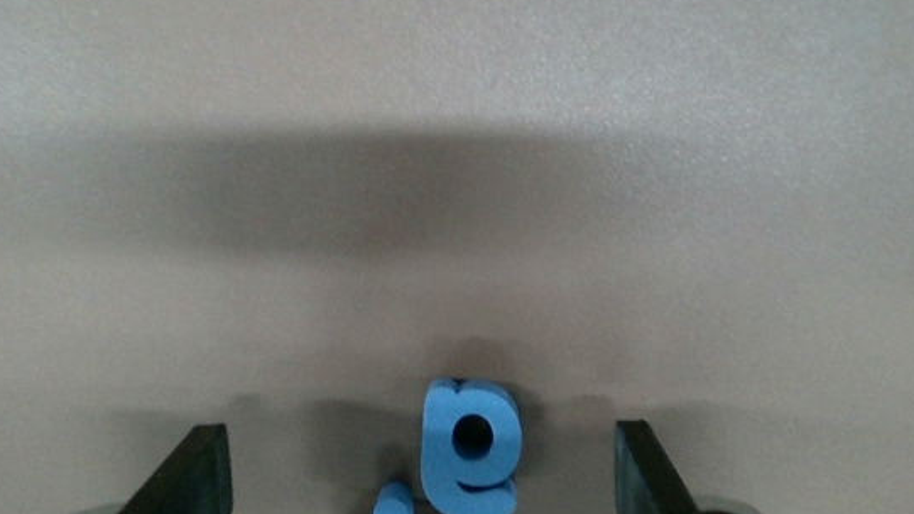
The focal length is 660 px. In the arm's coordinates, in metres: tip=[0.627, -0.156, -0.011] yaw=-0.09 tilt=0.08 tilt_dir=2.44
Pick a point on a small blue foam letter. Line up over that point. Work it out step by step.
Small blue foam letter: at (472, 431)
Spot straight below the gripper: (423, 431)
Offset right in the image ≈ 0.012 m
Offset up in the image ≈ 0.001 m
Image right, in the arm's axes = (cos(yaw), sin(yaw)) = (cos(-0.09), sin(-0.09)) = (0.996, -0.090)
Image up, in the arm's axes = (-sin(yaw), cos(yaw)) = (0.090, 0.996)
Move = offset right × image right + offset up × image up = 0.012 × (0.996, -0.090) + 0.001 × (0.090, 0.996) = (0.012, 0.000) m
Goal = tip + move = (0.627, -0.156) + (0.012, 0.000) = (0.639, -0.156) m
Distance to move = √(0.012² + 0.000²) = 0.012 m
Lined up to begin with (within 0.02 m)? 0.012 < 0.02, so yes
